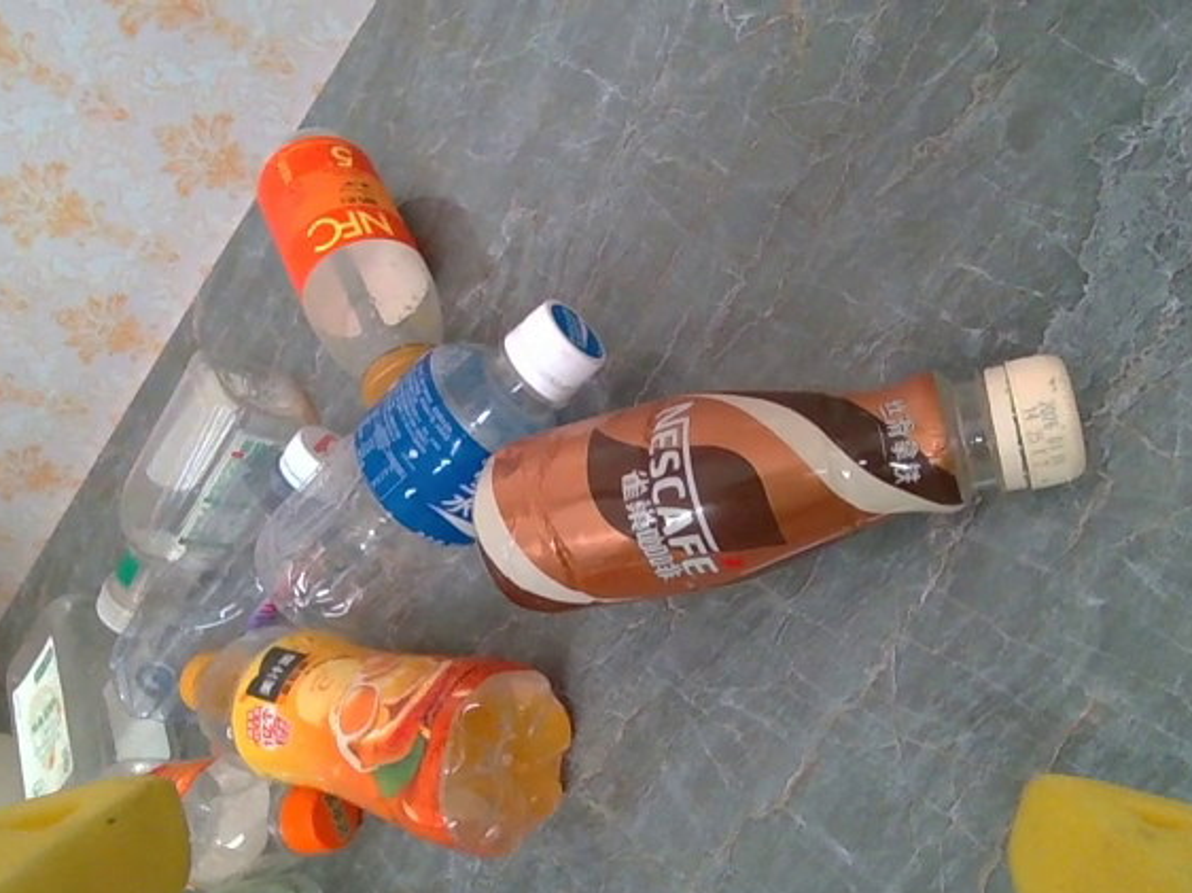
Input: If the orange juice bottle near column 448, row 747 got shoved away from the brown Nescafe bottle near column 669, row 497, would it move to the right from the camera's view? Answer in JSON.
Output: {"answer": "no"}
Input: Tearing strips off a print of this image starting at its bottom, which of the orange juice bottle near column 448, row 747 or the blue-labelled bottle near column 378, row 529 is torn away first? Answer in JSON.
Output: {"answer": "the orange juice bottle"}
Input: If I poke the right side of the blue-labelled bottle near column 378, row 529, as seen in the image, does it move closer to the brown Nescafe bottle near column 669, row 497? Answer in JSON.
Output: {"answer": "no"}
